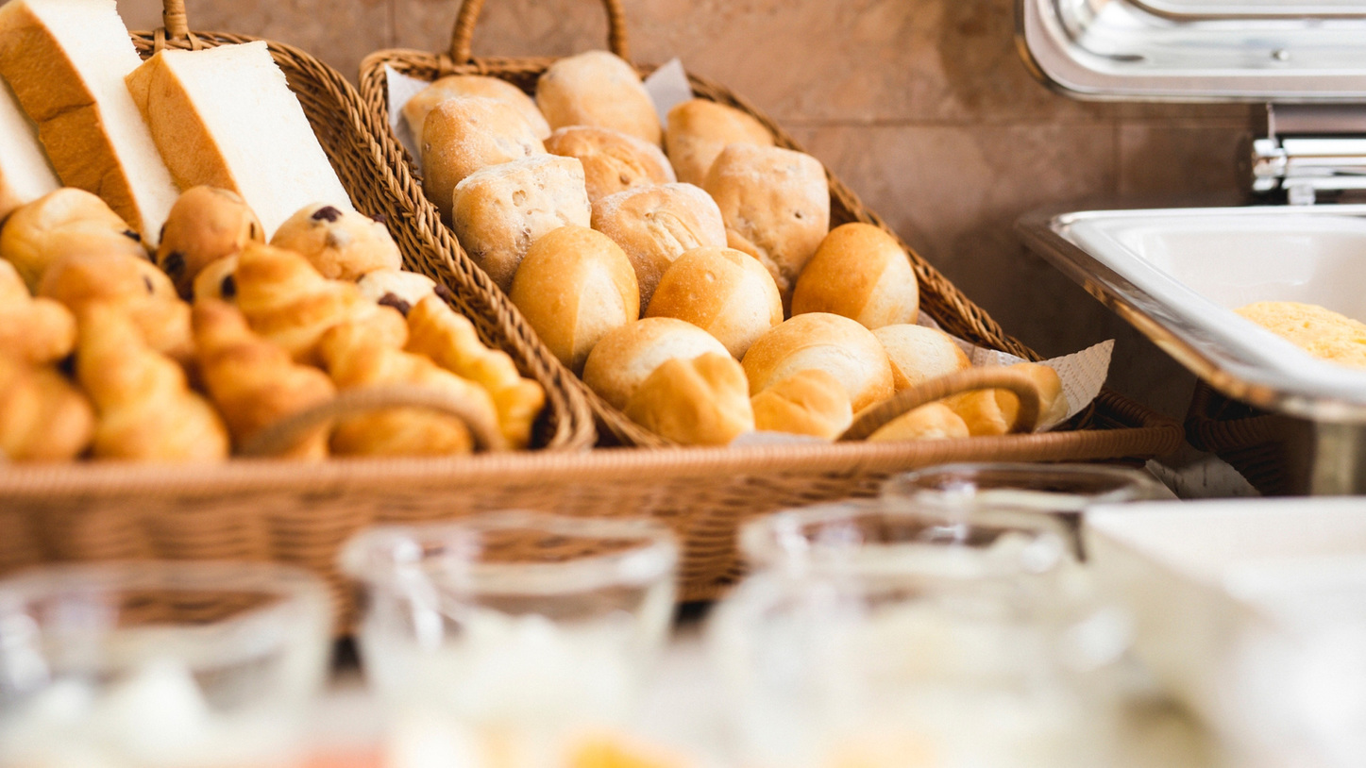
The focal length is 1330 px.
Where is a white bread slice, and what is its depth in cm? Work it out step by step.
Position in the image: (237, 128)
Endpoints: (146, 60), (348, 208)
Size in the image = √((348 - 146)² + (208 - 60)²) = 250 px
Real size ≈ 11.1 cm
Distance from the camera = focal length × real size / size in the image = 1330 × 11.1 / 250 = 59.1 cm
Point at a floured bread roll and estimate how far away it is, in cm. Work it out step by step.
Position in the image: (772, 207)
Endpoints: (739, 144), (803, 266)
Size in the image = √((803 - 739)² + (266 - 144)²) = 138 px
Real size ≈ 7.0 cm
Distance from the camera = focal length × real size / size in the image = 1330 × 7.0 / 138 = 67.5 cm
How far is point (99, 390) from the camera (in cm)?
39.5
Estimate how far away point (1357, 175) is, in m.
0.784
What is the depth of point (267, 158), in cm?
59.3
